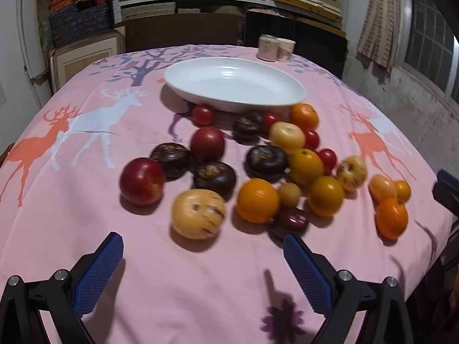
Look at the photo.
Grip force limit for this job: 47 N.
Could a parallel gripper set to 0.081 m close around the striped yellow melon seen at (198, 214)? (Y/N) Y
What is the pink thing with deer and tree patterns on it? It is a tablecloth covering the table.
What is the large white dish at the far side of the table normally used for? It is normally used for holding or serving food.
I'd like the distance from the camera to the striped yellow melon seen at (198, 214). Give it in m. 0.131
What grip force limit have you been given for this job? 47 N
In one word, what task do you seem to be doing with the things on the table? Sorting
